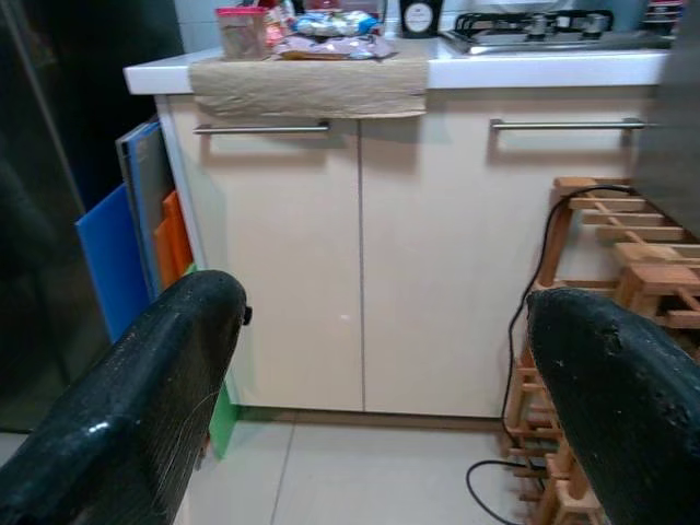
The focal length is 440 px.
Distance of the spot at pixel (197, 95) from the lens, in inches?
24.0 in.
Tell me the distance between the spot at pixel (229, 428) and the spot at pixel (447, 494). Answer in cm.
47.7 cm.
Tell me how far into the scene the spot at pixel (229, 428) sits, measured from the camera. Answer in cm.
96.7 cm.
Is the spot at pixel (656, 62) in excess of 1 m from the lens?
No.
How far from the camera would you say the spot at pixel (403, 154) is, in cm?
64.2 cm.
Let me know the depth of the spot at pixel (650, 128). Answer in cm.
56.2 cm.
